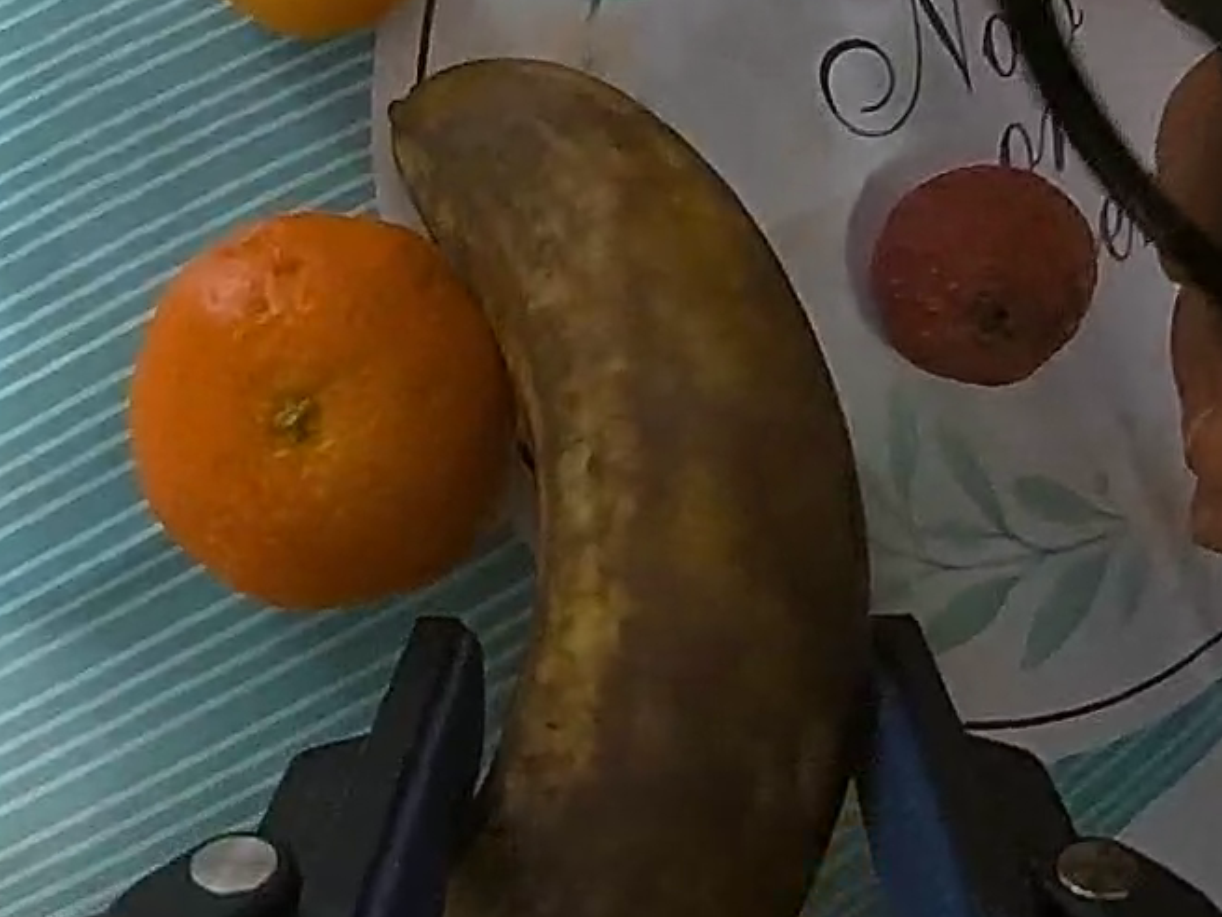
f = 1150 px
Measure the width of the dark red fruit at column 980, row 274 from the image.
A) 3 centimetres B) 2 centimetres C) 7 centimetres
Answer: A
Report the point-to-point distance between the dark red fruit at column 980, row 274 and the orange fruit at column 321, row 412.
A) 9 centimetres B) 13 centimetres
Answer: A
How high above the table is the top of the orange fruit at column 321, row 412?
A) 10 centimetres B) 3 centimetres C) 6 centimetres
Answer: B
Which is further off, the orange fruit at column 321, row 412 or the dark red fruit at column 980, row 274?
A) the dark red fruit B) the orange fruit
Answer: A
